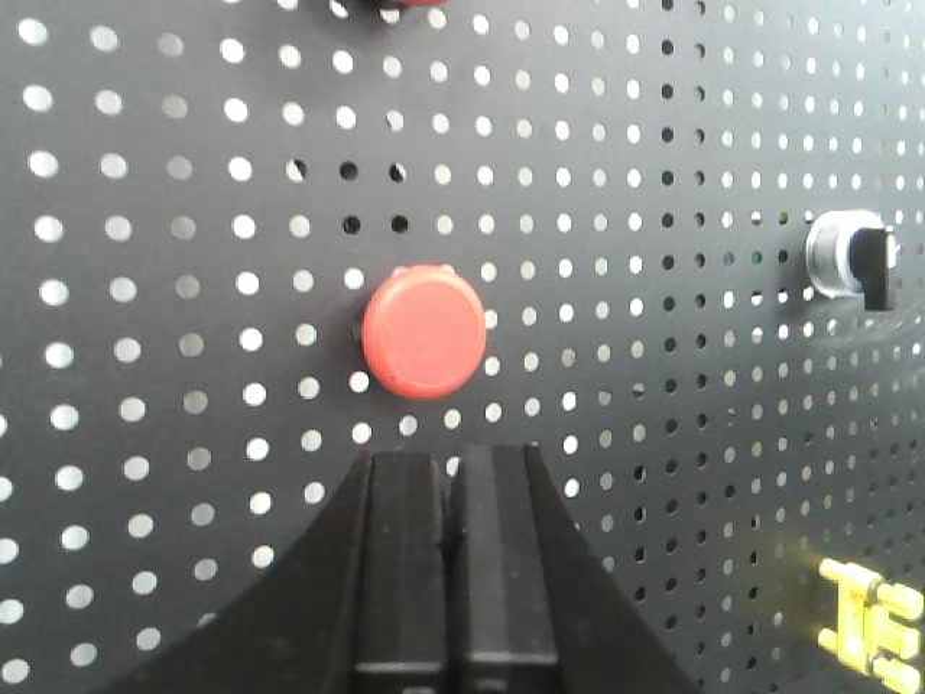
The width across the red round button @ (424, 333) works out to 0.037 meters.
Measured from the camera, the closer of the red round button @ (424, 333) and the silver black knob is the red round button.
